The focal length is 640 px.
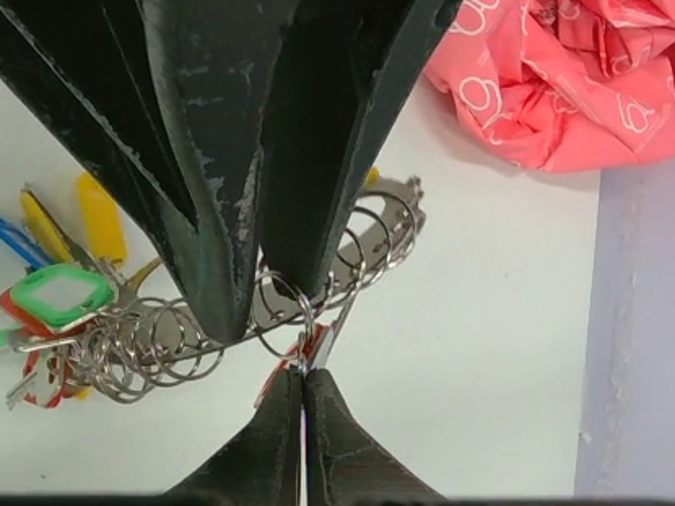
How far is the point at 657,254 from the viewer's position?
62.0cm

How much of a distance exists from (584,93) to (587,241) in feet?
0.591

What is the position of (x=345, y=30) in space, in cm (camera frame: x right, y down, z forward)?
(0.1, -3.5, 10.3)

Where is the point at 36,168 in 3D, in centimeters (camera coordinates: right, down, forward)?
(-13.2, -3.7, 27.7)

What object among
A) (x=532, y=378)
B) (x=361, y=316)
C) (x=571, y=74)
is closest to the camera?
(x=361, y=316)

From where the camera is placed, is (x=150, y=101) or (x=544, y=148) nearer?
(x=150, y=101)

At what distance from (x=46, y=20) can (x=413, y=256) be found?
0.365 meters

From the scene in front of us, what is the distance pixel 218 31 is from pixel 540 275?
53.5 cm

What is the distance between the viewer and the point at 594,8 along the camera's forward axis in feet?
1.521

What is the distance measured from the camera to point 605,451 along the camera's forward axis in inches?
25.15

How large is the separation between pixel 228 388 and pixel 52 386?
0.103 meters

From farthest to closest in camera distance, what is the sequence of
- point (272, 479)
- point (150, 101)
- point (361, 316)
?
point (361, 316) > point (150, 101) > point (272, 479)

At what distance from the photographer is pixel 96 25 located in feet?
0.349

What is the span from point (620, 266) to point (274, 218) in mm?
577

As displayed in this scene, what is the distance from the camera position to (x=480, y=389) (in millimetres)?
512

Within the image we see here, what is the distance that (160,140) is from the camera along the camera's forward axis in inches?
4.42

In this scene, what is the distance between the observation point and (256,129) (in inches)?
3.65

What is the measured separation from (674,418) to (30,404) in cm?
56.5

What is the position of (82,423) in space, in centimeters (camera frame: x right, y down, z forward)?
(-12.2, 8.1, 29.1)

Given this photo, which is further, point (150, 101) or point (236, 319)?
point (236, 319)

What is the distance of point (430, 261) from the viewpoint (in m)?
0.463

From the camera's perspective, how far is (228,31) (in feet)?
0.233
